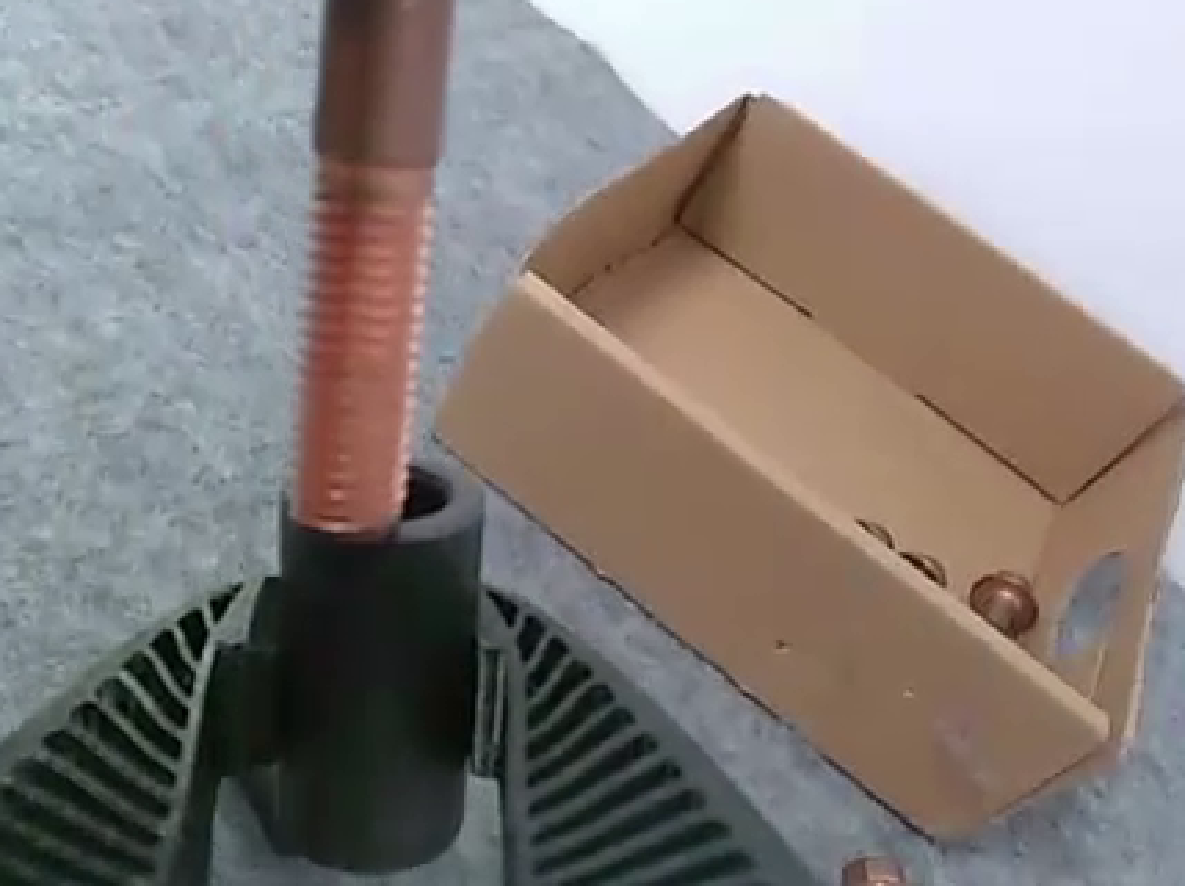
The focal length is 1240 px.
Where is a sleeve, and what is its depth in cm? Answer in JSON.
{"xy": [365, 683], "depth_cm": 11.9}
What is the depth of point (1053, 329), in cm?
44.6
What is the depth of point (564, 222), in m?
0.368
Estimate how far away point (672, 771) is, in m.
0.098
